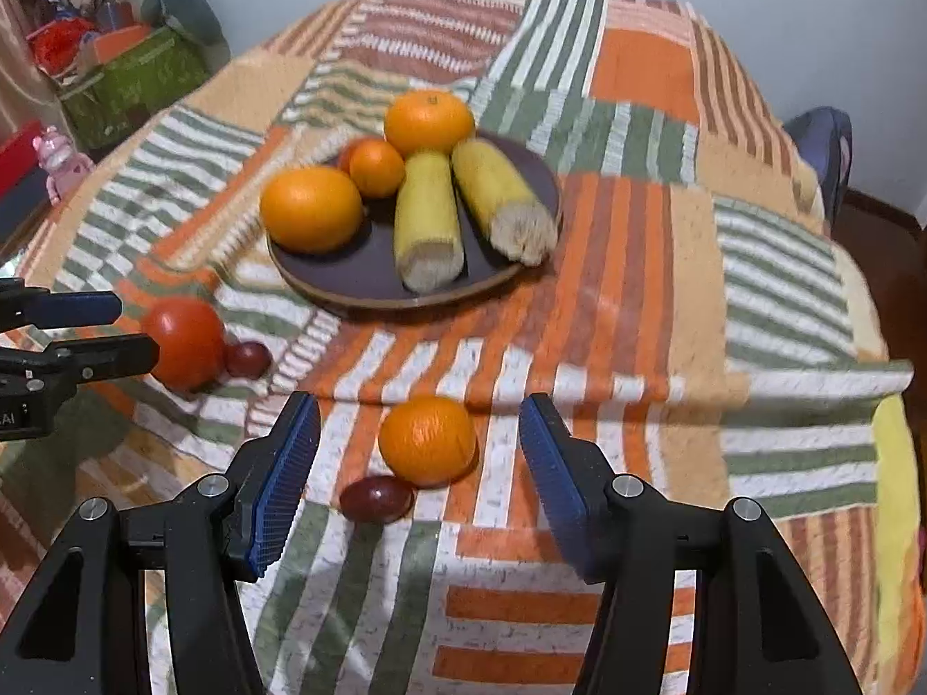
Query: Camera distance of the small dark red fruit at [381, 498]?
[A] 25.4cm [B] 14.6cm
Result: [B] 14.6cm
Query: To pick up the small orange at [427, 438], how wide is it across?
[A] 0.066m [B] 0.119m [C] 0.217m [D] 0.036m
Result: [D] 0.036m
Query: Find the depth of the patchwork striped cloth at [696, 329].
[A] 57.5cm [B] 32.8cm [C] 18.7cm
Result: [C] 18.7cm
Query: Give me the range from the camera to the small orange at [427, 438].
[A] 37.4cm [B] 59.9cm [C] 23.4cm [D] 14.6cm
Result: [D] 14.6cm
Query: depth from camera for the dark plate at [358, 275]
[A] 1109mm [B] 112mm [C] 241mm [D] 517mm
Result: [C] 241mm
